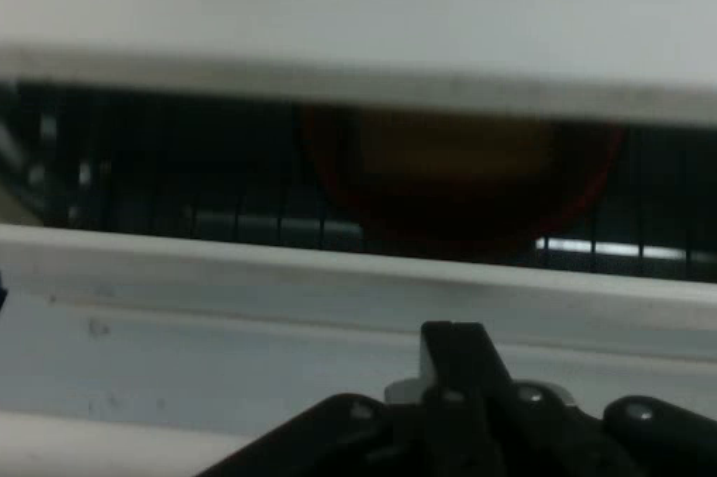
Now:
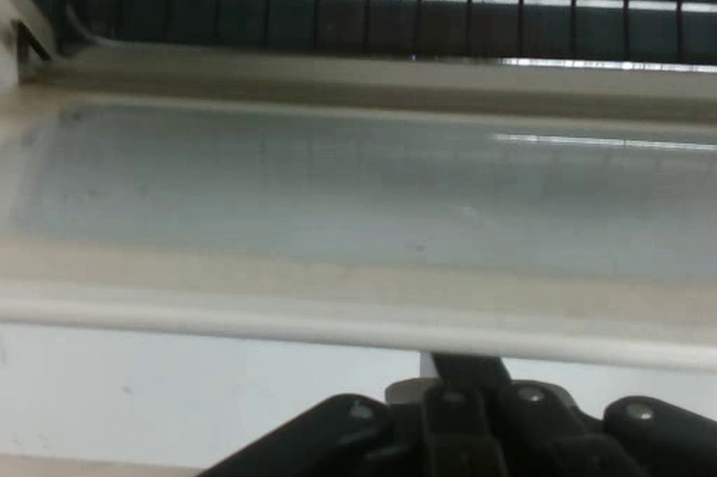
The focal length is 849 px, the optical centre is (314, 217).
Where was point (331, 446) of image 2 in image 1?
on the gripper
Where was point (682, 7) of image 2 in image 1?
[644, 252]
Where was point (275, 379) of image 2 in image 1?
out of view
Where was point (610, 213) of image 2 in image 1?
hidden
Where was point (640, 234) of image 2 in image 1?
hidden
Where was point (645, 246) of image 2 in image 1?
hidden
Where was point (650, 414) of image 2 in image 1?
on the gripper
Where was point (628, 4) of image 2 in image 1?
[595, 247]
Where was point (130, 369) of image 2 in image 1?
out of view
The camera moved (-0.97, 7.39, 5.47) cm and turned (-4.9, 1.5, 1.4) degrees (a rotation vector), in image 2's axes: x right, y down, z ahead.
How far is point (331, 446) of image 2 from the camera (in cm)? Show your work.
Same point in image 1: it moves with the camera, so can't triangulate
Estimated depth ≈ 12.4 cm
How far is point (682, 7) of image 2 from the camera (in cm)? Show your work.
Same point in image 1: (644, 252)
Lens distortion: small
With the camera's turn undone = (644, 252) rotated by (4.9, -1.5, -1.4) degrees = (619, 172)
Disparity in y = 172 - 7 = 165 px
Pixels from centre = 172 - 217 = -45 px
Depth = (focal length × move down - pixels from centre × move ahead) / disparity = (849 × 7.39 - (-45) × 5.47) / 165 = (6274.11 - (-246.15)) / 165 = 6520.26 / 165 = 39.5 cm
